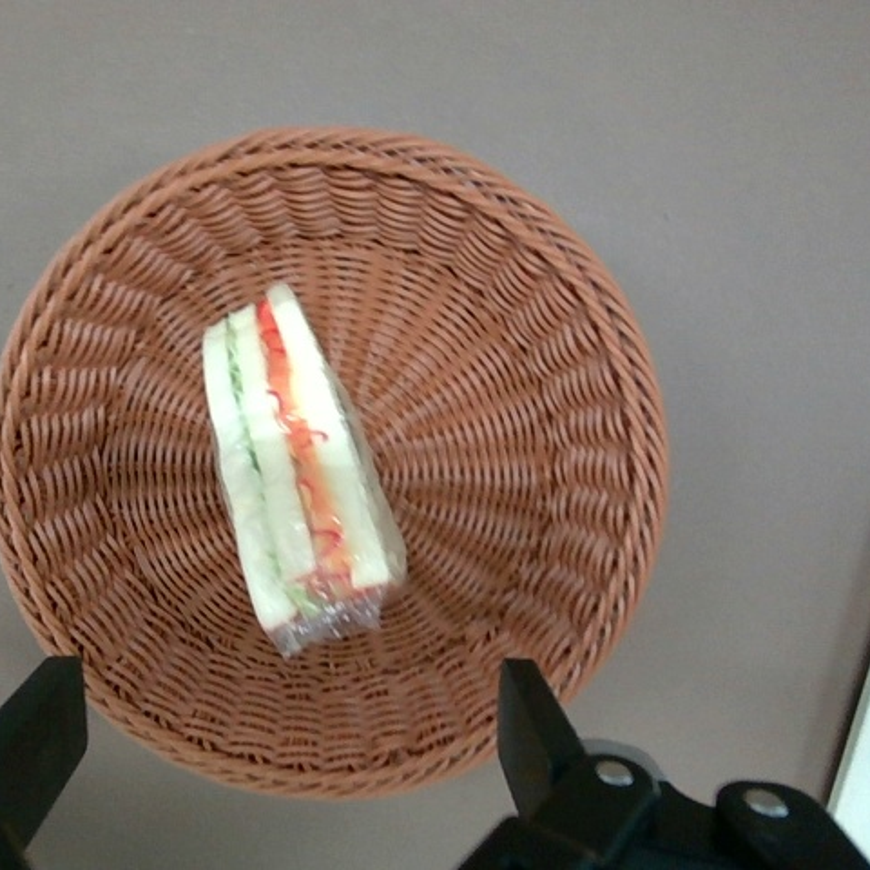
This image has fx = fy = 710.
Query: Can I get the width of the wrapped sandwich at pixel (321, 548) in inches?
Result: 2.1 inches
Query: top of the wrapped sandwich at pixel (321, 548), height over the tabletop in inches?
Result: 5.2 inches
